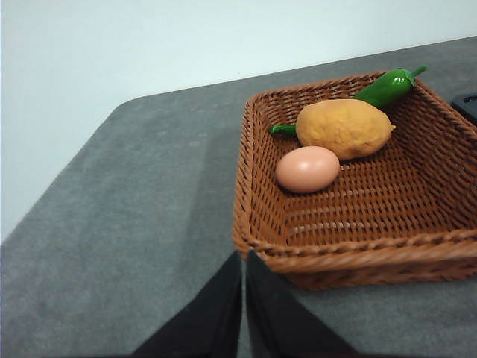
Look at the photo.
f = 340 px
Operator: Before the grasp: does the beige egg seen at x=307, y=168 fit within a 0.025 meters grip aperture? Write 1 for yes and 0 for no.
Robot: 0
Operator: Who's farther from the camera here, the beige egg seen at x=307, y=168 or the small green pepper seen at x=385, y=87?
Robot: small green pepper
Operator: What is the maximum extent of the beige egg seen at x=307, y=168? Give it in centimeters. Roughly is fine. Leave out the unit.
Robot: 6
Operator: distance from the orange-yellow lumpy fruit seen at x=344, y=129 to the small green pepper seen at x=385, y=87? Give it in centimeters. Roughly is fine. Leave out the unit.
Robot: 9
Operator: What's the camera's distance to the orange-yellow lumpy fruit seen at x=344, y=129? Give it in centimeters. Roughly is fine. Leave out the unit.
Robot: 32
